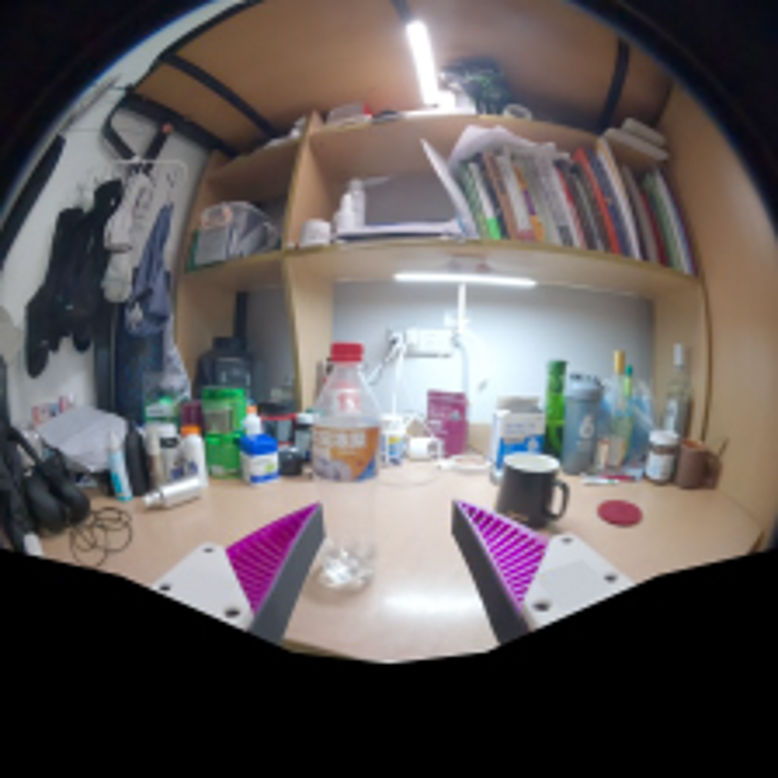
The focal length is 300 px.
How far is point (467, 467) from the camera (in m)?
0.67
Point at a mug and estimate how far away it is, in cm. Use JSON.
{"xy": [529, 491], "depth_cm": 38.2}
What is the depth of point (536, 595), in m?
0.06
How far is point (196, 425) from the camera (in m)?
0.53
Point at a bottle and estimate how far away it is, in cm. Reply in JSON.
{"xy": [342, 425], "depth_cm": 24.9}
